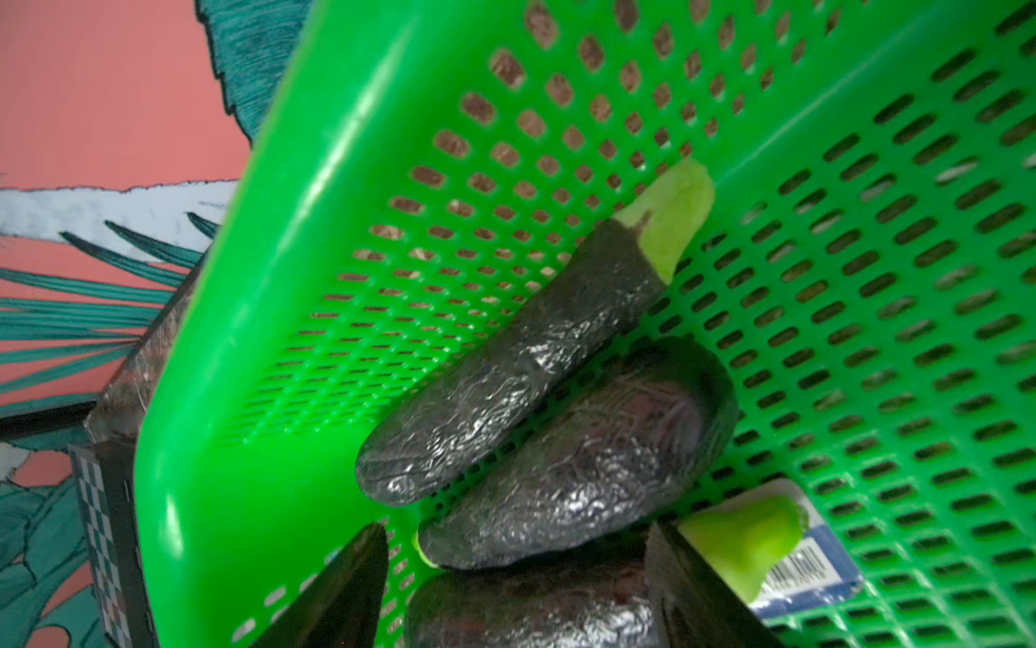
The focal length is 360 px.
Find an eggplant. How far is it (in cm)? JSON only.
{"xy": [458, 417], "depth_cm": 12.8}
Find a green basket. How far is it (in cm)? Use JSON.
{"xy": [465, 129], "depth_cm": 6.7}
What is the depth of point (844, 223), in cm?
9.9
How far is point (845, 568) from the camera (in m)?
0.104
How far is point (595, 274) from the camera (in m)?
0.104
